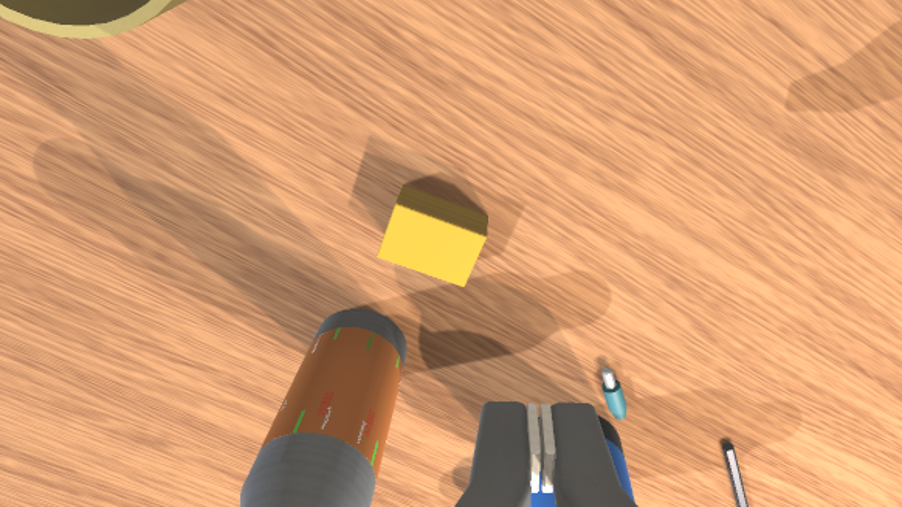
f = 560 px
Tell me the distance from the viewpoint to the block.
23.5 centimeters

How far must the jaws travel forward to reach the level of the plug?
13.0 centimeters

how far should the hand go to the side and up or down to be in front of the driver bit
12.6 centimeters right, 17.1 centimeters down

left/right distance from the fingertips to the plug
5.1 centimeters right

Quick one: fingertip distance to the bottle at (332, 417)?
12.0 centimeters

